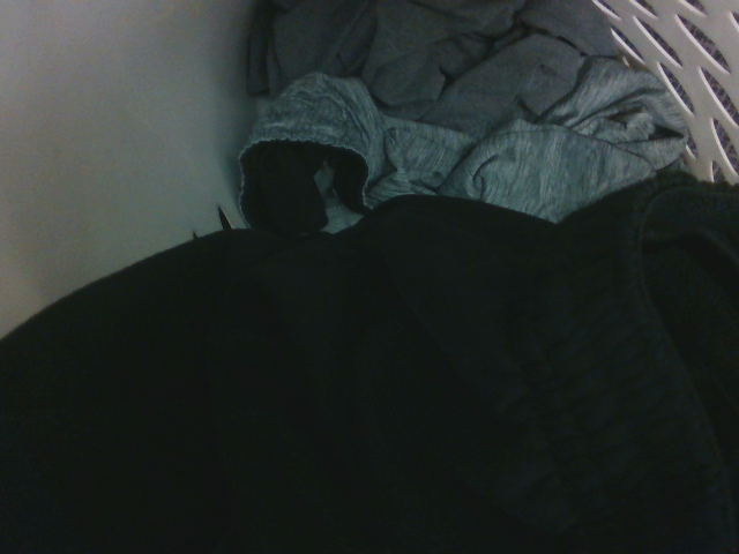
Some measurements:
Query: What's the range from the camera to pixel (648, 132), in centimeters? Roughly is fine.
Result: It's about 64 centimeters away.
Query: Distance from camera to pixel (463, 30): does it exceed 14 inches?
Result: Yes.
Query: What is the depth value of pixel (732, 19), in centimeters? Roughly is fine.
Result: 45 centimeters, roughly.
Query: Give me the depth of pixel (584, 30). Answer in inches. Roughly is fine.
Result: It's 24 inches away.
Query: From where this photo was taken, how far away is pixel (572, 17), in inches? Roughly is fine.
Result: It's about 23 inches away.
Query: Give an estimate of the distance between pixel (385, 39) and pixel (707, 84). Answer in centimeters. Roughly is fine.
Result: Estimated: 25 centimeters.
